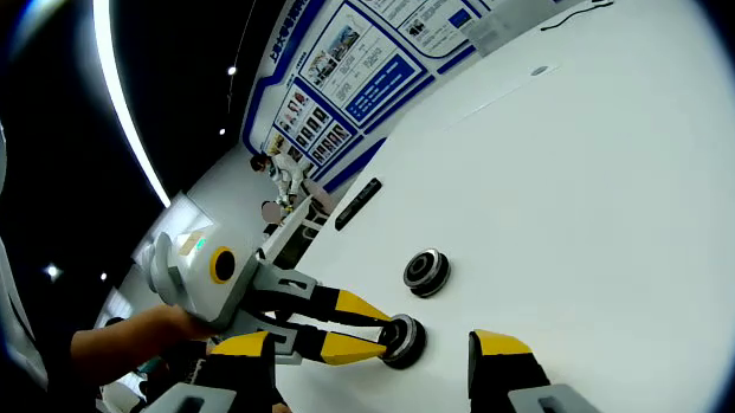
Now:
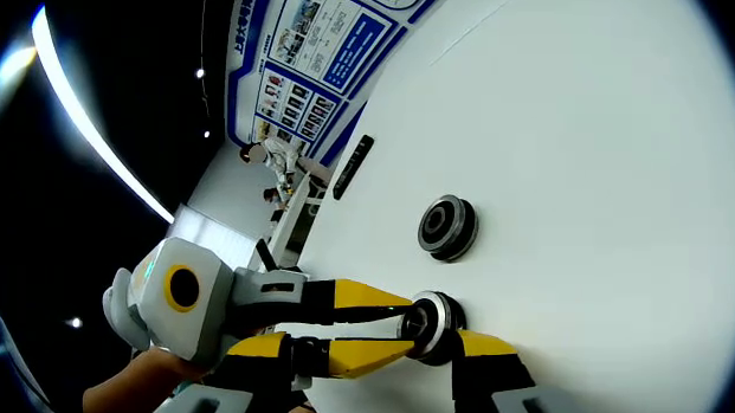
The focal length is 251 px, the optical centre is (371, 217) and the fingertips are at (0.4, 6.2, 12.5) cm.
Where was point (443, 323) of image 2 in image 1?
[409, 339]
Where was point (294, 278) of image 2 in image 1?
[307, 280]
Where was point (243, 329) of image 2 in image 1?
[256, 309]
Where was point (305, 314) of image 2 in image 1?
[308, 309]
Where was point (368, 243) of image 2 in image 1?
[361, 272]
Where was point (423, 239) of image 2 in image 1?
[406, 277]
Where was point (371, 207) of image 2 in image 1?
[368, 244]
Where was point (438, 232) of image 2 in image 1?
[418, 274]
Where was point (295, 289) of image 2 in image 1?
[307, 288]
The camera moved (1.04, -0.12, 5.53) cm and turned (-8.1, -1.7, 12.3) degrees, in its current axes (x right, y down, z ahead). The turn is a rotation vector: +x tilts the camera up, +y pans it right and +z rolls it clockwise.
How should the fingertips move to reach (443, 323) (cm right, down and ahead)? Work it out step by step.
Same point in image 1: (409, 339)
Lens distortion: small
Corrected for the turn = (409, 339) rotated by (8.1, 1.7, -12.3) degrees = (435, 288)
Shift in y = 288 - 323 = -35 px
Pixels from centre = 288 - 217 = 71 px
Depth = (focal length * move down - pixels from centre * move ahead) / shift = (251 * (-0.12) - 71 * 5.53) / (-35) = (-30.12 - 392.63) / (-35) = -422.75 / (-35) = 12.1 cm
Right of the camera ~ 3.8 cm
Down from the camera ~ 5.6 cm
Offset = (right, down, depth) - fingertips = (3.8, 5.6, 12.1) - (0.4, 6.2, 12.5) = (3.4, -0.6, -0.4) cm
Between the fingers? maybe
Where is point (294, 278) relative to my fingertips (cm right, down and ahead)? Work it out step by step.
Same point in image 1: (307, 280)
Lens distortion: small
Corrected for the turn = (307, 280) rotated by (8.1, 1.7, -12.3) degrees = (327, 254)
Shift in x = 327 - 294 = 33 px
Pixels from centre = 327 - 371 = -44 px
Depth = (focal length * move right - pixels from centre * move ahead) / shift = (251 * 1.04 - (-44) * 5.53) / 33 = (261.04 - (-243.32)) / 33 = 504.36 / 33 = 15.3 cm
Right of the camera ~ -5.0 cm
Down from the camera ~ 3.9 cm
Offset = (right, down, depth) - fingertips = (-5.0, 3.9, 15.3) - (0.4, 6.2, 12.5) = (-5.4, -2.3, 2.8) cm
Between the fingers? no
